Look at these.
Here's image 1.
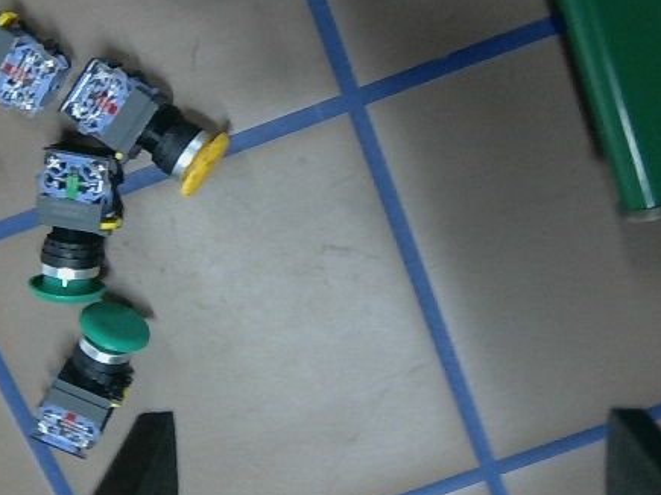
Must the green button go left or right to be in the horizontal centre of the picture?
Right.

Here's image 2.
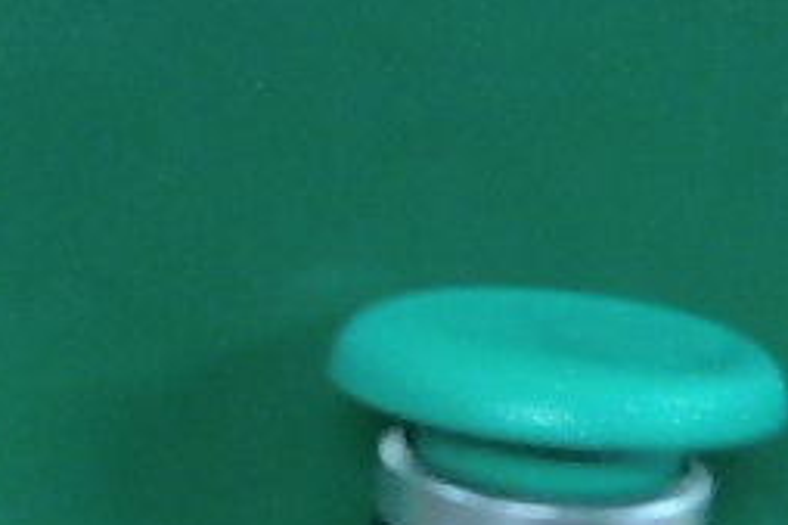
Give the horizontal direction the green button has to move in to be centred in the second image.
Left.

